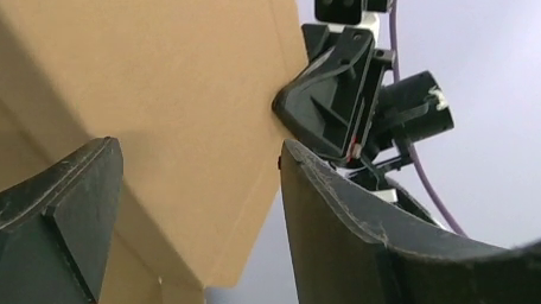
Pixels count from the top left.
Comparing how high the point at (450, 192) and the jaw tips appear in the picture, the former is lower.
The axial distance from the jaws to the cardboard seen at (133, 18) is 0.038 m.
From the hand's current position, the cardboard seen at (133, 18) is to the left.
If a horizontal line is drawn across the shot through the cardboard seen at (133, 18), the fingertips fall below it.
